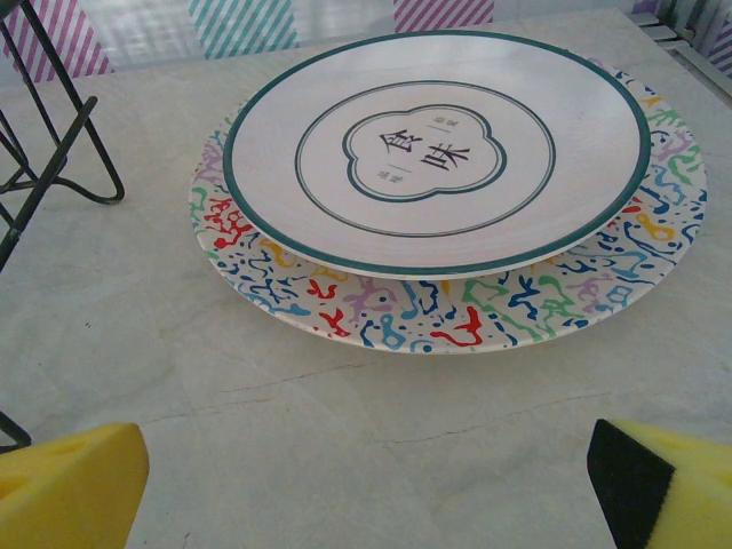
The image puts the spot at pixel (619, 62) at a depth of 31.4 centimeters.
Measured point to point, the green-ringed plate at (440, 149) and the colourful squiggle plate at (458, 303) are 9.7 centimeters apart.
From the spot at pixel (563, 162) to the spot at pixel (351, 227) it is 10.6 centimeters.
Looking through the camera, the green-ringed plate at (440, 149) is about 23.5 centimeters away.
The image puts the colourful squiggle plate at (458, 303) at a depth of 17.7 centimeters.
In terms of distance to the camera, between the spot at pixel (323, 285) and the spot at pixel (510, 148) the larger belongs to the spot at pixel (510, 148).
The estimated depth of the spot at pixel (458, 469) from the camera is 15.2 centimeters.
